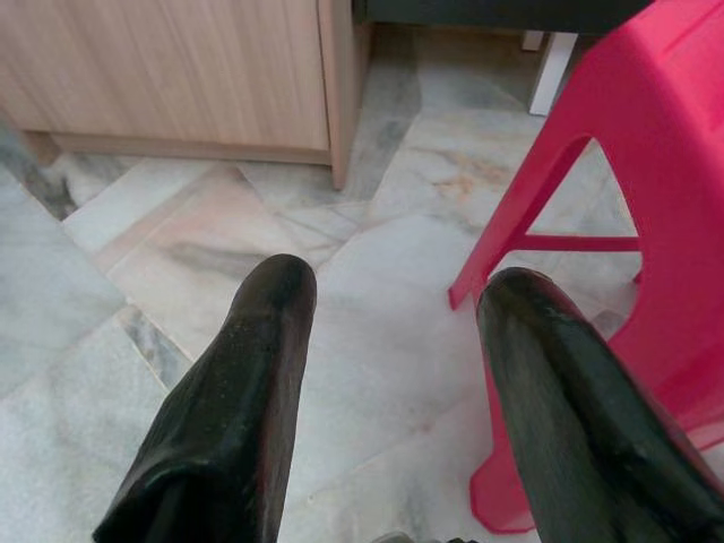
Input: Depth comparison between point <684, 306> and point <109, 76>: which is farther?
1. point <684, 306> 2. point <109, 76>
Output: 2.
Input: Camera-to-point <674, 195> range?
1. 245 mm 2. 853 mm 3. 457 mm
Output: 1.
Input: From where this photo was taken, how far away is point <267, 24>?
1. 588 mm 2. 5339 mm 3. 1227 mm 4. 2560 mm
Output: 1.
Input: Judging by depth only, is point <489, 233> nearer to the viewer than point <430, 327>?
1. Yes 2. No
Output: 1.
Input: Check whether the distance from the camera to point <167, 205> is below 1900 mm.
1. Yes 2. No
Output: 1.
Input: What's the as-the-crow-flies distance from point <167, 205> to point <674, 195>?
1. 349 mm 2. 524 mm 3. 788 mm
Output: 3.
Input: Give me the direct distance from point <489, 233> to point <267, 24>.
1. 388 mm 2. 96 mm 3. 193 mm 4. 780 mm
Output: 1.
